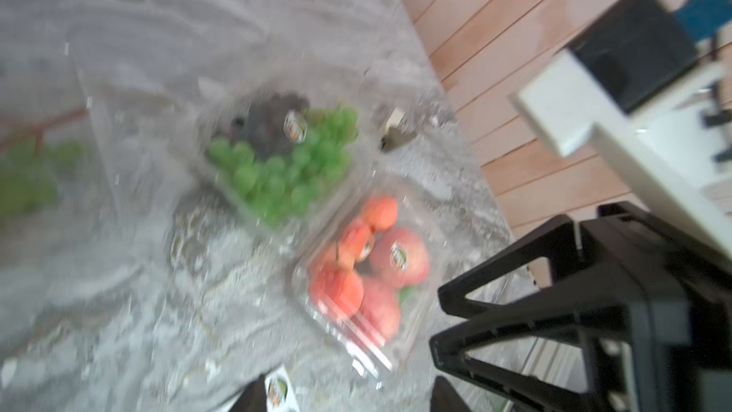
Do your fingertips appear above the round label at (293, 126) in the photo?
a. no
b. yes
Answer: a
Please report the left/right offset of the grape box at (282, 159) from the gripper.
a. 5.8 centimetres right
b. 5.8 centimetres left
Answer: b
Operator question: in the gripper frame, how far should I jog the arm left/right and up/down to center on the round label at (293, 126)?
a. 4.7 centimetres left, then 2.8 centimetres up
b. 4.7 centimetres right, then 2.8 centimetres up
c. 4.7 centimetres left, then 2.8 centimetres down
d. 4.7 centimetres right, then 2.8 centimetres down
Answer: a
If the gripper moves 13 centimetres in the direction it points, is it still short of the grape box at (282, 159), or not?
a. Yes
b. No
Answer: a
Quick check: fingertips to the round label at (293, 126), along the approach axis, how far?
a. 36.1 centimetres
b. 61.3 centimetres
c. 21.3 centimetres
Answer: c
